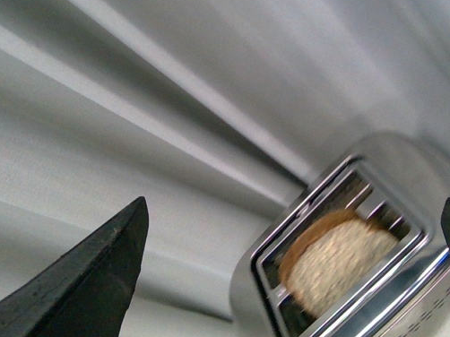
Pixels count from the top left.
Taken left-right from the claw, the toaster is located 8.6 centimeters right.
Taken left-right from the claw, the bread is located 5.9 centimeters right.
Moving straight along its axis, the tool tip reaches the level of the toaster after 11.6 centimeters.
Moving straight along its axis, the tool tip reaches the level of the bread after 12.9 centimeters.
